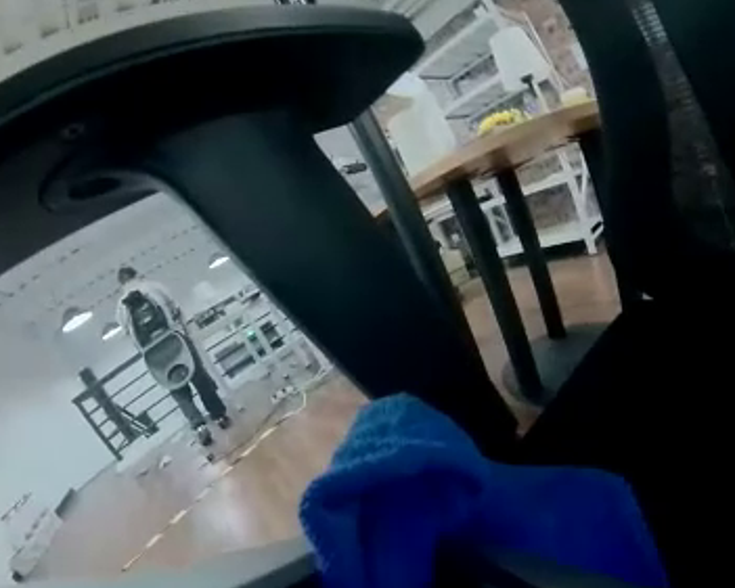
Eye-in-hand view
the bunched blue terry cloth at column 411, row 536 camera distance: 67 mm
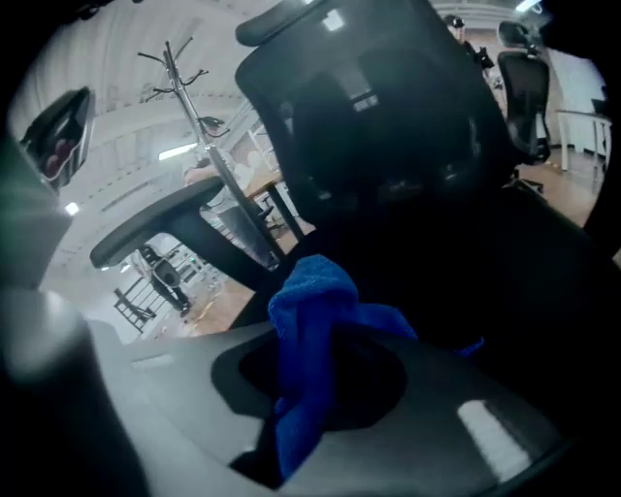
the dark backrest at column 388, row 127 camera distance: 170 mm
